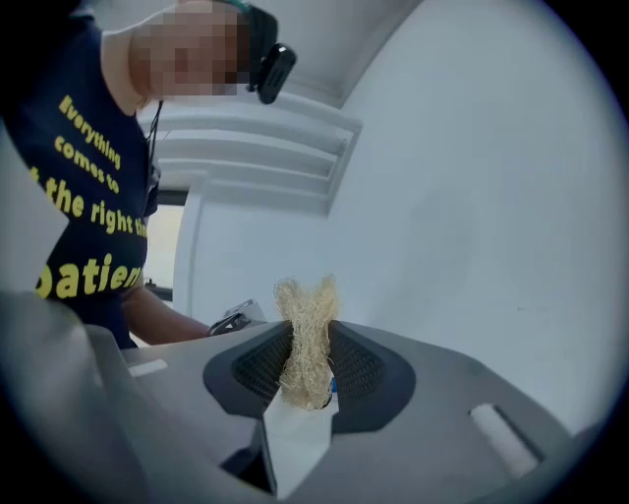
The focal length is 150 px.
> How far is the point at (370,266) from where the picture was taken? Write numbers in words.
Sixty-four centimetres.
> I need to know: is the point at (358,226) nearer the camera than the scrubber located at (307,340) is? (Y/N)
N.
> Tell me the depth offset from the point at (447,262) to the point at (247,153). Write numbers in words.
Sixty-six centimetres.
> In this picture, how far from the camera is the point at (296,254)? Write numbers in words.
One hundred six centimetres.
> Find the distance between the point at (194,159) and the camera. Write numbers in words.
Eighty-seven centimetres.
